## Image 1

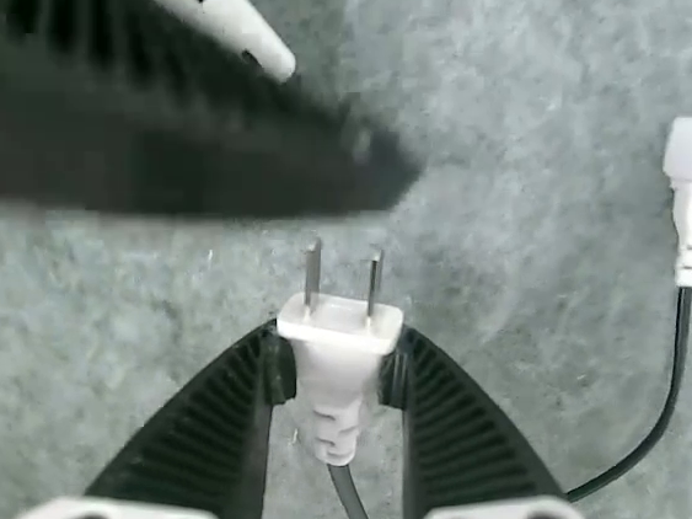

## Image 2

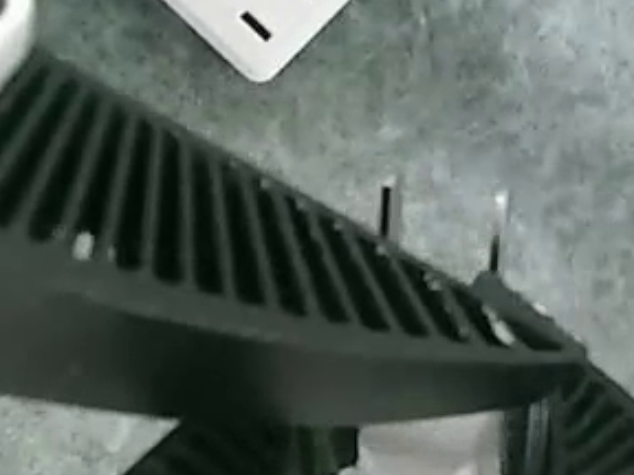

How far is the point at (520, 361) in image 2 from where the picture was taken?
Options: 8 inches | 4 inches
4 inches
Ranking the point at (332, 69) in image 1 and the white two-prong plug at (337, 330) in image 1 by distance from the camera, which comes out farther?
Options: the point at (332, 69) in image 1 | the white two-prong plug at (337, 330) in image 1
the point at (332, 69) in image 1
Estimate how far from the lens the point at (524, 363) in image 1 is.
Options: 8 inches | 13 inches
8 inches
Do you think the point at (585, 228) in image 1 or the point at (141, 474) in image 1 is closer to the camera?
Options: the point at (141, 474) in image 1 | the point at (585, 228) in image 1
the point at (141, 474) in image 1
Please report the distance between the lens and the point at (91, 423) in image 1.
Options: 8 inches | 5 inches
8 inches
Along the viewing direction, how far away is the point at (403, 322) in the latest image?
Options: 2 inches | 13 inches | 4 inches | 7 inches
4 inches
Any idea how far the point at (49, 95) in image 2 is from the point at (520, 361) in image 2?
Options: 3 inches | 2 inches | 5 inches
2 inches
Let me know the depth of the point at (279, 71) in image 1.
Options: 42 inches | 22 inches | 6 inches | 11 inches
6 inches
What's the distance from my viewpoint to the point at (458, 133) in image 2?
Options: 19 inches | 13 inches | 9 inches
9 inches
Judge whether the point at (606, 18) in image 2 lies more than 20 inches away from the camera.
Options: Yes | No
No
